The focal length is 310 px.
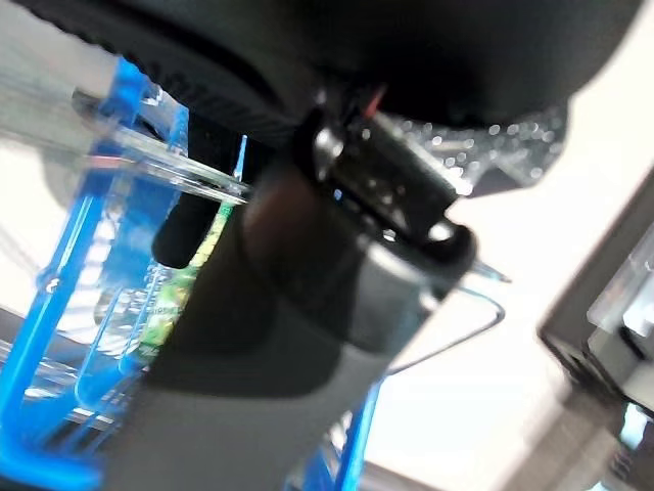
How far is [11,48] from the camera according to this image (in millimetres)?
375

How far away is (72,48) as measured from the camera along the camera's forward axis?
1.288 feet

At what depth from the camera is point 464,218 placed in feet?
2.243

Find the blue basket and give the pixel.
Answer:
(97, 235)

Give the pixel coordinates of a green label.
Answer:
(169, 297)

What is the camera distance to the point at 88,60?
401 mm

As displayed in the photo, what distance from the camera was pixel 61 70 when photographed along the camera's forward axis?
0.395m
